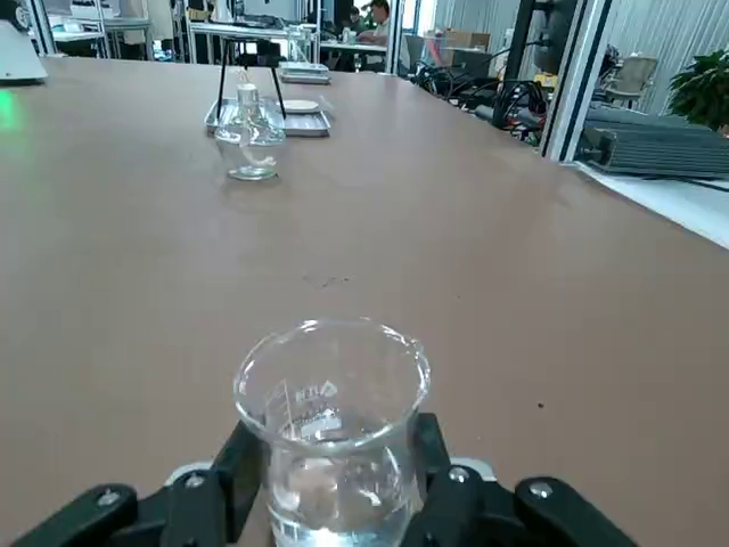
In this photo, of the spot at (103, 494) and the spot at (341, 203), the more distant one is the spot at (341, 203).
The camera sees the spot at (229, 234) at a depth of 0.376 m.
The distance between the lens and the spot at (526, 515) is 0.095 m.
The spot at (314, 432) and the spot at (522, 310) differ in depth, and the closer of them is the spot at (314, 432).
From where the picture was taken, the spot at (319, 414) is about 0.173 m away.
